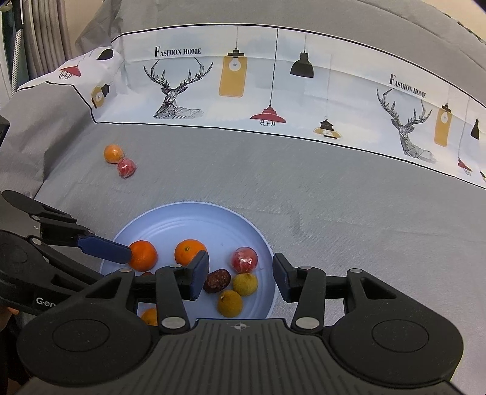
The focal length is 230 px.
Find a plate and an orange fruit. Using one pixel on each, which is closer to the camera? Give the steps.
Plate: at (221, 229), depth ≈ 28.5 cm
Orange fruit: at (186, 250), depth ≈ 23.6 cm
Compare the depths: 23.6 < 28.5
Answer: orange fruit
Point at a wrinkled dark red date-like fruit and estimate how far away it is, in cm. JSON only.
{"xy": [218, 280], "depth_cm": 22.9}
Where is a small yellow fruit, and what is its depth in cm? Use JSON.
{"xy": [230, 302], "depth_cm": 20.9}
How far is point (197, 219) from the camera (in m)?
0.292
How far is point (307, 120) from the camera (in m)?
0.490
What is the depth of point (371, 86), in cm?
45.0
